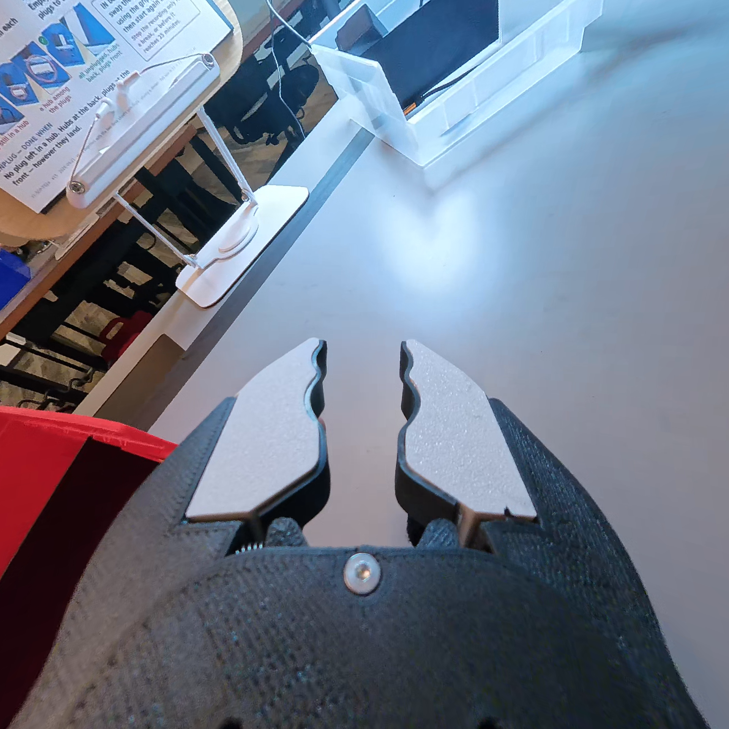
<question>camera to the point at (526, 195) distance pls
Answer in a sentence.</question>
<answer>The depth is 252 mm.</answer>
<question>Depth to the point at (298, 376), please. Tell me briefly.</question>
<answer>102 mm from the camera.</answer>
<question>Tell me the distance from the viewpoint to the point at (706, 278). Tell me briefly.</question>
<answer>Somewhere near 166 mm.</answer>
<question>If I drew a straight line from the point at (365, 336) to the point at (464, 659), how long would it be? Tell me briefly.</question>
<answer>Approximately 228 mm.</answer>
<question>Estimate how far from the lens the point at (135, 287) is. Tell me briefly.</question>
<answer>Close to 2032 mm.</answer>
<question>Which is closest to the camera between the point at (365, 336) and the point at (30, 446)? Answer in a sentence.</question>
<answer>It looks like the point at (365, 336) is nearer.</answer>
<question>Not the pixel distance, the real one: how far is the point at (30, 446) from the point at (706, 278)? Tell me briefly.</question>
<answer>Roughly 572 mm.</answer>
